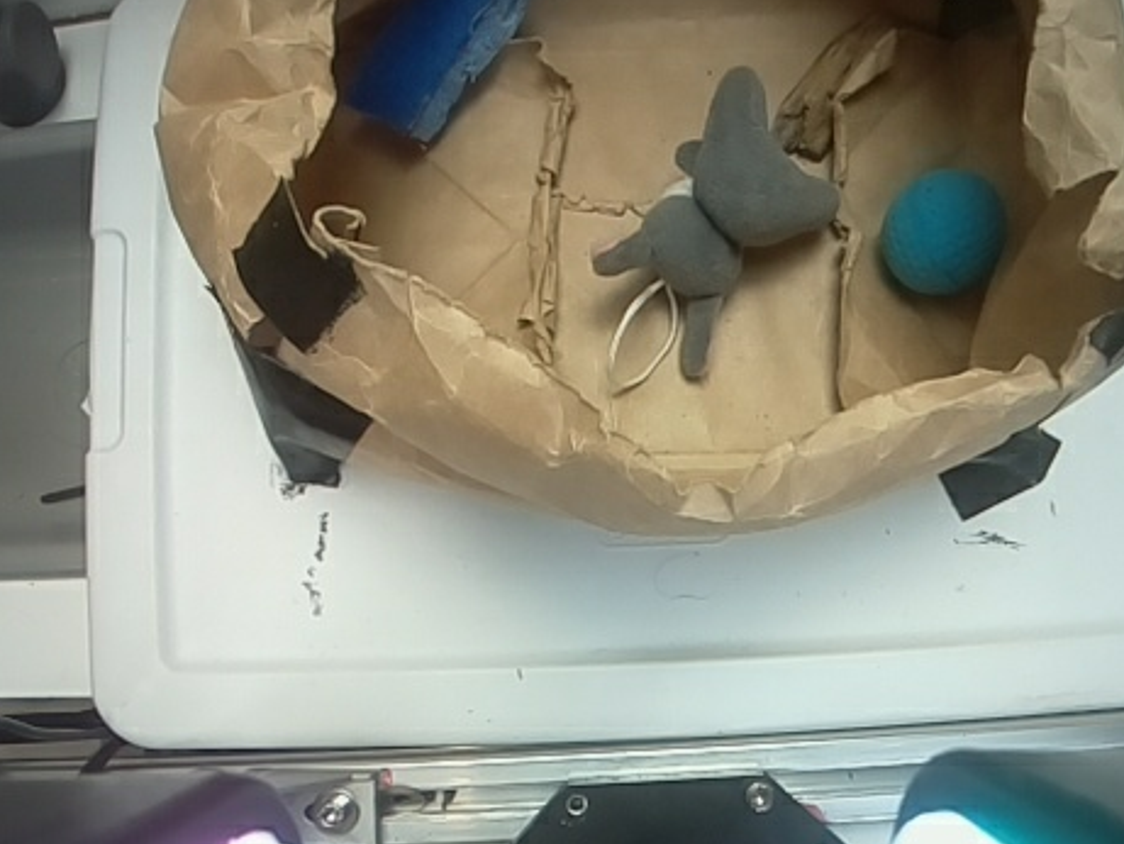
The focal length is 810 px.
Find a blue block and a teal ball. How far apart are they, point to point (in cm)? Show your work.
Blue block: at (464, 13), depth ≈ 25.9 cm
Teal ball: at (944, 225), depth ≈ 25.6 cm
Offset across the image ≈ 17.3 cm
Depth offset = 25.9 − 25.6 = 0.3 cm
Straight-line distance = √(offset across the image² + depth offset²) = √(17.3² + 0.3²) = 17.3 cm
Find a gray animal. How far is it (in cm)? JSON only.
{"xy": [744, 196], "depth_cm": 25.0}
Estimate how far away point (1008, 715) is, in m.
0.279
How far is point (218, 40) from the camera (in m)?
0.189
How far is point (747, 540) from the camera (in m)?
0.283
